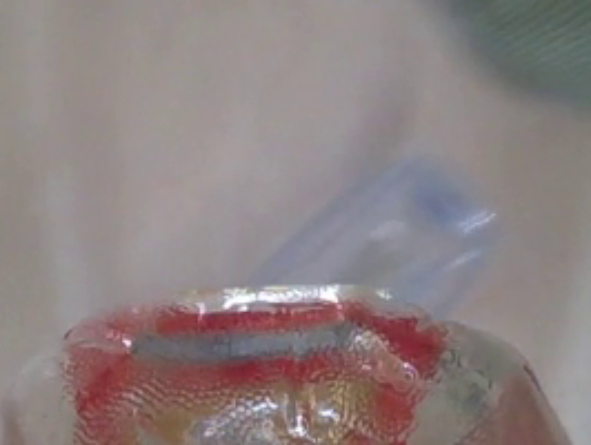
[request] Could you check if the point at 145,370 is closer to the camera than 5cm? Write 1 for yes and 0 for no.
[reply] 0
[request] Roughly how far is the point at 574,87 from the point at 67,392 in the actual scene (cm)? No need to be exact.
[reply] ~27cm
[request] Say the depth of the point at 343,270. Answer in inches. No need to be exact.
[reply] ~13in
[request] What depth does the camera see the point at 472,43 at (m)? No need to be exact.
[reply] ~0.33m
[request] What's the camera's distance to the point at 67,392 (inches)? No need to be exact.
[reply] ~3in
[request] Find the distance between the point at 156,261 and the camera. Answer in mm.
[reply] ~276mm
